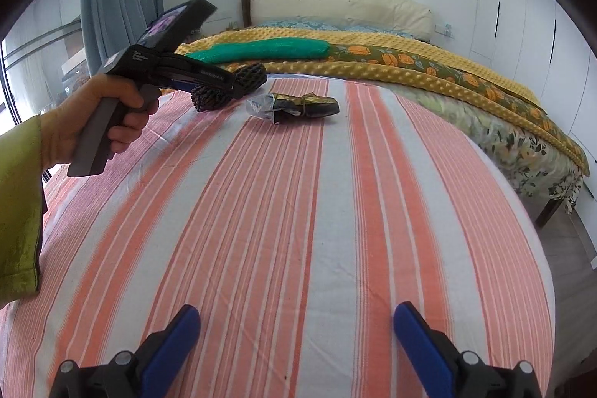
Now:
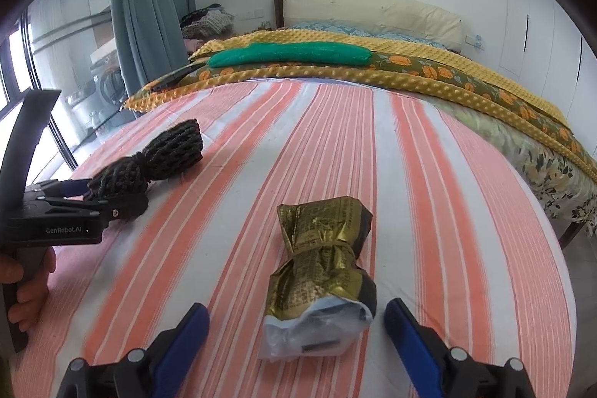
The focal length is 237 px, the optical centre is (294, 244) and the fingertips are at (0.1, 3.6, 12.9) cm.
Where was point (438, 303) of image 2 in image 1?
[383, 277]
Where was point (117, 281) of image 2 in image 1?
[83, 281]
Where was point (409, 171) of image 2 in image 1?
[357, 152]
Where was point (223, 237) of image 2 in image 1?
[173, 230]
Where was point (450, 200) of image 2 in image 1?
[399, 177]
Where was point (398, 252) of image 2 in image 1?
[339, 230]
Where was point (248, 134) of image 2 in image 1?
[201, 133]
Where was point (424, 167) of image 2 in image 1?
[373, 148]
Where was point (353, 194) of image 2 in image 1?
[295, 179]
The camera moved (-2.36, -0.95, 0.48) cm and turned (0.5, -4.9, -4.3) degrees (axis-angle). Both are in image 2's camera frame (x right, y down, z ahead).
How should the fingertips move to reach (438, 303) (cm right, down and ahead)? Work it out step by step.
Same point in image 1: (383, 277)
Lens distortion: too large to triangulate
Depth: about 11.1 cm
Right of the camera: about 8.0 cm
Down from the camera: about 3.2 cm
From the fingertips = (right, down, depth) - fingertips = (8.0, 3.2, 11.1) - (0.1, 3.6, 12.9) = (7.9, -0.4, -1.8) cm
Between the fingers? no
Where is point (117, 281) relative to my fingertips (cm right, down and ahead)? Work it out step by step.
Same point in image 1: (83, 281)
Lens distortion: too large to triangulate
Depth: about 12.8 cm
Right of the camera: about -12.2 cm
Down from the camera: about 2.5 cm
From the fingertips = (right, down, depth) - fingertips = (-12.2, 2.5, 12.8) - (0.1, 3.6, 12.9) = (-12.3, -1.1, -0.1) cm
Between the fingers? no
